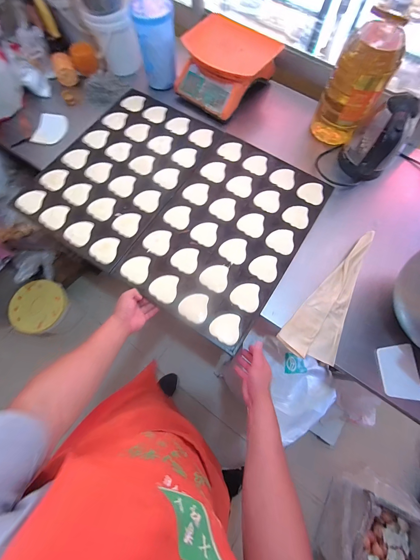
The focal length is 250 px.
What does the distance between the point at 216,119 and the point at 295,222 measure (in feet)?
1.584

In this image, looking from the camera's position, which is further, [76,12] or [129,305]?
[76,12]

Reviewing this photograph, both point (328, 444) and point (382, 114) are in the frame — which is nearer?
point (382, 114)

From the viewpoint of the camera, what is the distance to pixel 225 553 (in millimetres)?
284

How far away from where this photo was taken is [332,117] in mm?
763

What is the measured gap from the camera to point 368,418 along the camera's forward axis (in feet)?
3.522

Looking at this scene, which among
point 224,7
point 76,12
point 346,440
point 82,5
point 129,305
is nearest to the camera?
point 129,305

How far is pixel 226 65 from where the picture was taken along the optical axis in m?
0.813

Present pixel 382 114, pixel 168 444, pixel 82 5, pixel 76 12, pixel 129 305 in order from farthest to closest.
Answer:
pixel 76 12 → pixel 82 5 → pixel 382 114 → pixel 129 305 → pixel 168 444

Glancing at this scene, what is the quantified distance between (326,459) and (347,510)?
0.635ft

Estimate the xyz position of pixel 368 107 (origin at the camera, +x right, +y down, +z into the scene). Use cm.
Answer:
(45.7, -49.6, 70.9)

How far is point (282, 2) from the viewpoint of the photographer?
1.458m

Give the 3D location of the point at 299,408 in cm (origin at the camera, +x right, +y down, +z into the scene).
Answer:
(28.4, 41.0, 78.3)

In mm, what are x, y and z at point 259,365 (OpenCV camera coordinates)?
(103, 180, 518)

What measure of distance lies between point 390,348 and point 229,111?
861 mm

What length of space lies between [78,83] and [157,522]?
126.2 cm

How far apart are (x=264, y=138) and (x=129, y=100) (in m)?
0.488

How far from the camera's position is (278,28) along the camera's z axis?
159.0 centimetres

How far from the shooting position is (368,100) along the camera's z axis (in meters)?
0.692

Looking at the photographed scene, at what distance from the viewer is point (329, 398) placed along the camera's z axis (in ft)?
2.797

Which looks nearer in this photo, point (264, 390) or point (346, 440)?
point (264, 390)

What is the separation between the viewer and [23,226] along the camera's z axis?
40.51 inches

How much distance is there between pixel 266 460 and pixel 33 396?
37.7cm
